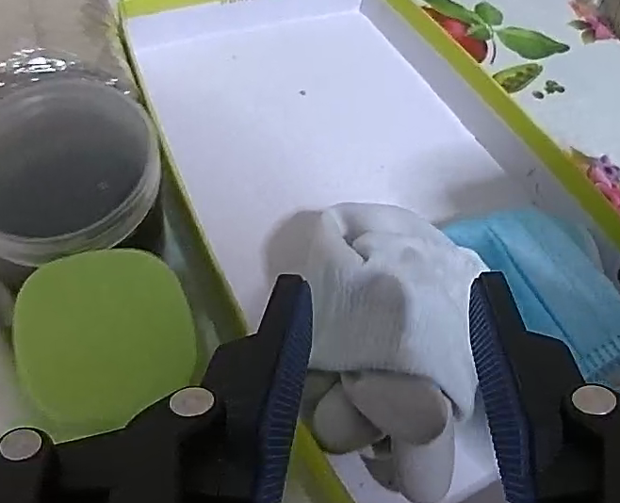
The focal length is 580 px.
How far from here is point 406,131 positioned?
275 mm

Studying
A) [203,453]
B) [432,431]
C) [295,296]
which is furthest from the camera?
[432,431]

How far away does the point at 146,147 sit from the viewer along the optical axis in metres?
0.176

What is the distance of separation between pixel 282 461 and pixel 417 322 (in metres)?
0.081

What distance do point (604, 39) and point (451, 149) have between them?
17.9cm

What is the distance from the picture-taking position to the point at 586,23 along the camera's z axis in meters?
0.353

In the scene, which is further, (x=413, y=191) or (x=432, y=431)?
(x=413, y=191)

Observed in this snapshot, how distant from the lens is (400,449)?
158 millimetres

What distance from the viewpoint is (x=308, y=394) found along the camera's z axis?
17.1 centimetres

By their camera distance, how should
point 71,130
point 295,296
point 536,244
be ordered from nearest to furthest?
point 295,296 → point 71,130 → point 536,244

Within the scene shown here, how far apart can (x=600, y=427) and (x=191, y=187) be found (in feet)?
0.645

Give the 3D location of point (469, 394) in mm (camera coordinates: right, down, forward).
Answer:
(45, 43, 163)

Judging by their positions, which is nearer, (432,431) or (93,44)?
(432,431)

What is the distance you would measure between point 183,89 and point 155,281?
5.89 inches

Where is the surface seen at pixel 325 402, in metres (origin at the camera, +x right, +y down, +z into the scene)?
(0.004, 0.044, 0.164)

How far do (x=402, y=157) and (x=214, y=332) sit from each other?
0.122 metres

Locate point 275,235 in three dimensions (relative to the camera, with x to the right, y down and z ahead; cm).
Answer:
(-1.4, -0.6, 23.2)

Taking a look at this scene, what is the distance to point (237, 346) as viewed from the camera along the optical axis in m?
0.102

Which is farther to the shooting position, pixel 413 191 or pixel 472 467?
pixel 413 191

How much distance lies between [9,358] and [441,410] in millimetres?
137

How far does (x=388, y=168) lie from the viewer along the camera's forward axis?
260 mm

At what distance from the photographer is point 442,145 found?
0.892ft

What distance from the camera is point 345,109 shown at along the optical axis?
10.93 inches
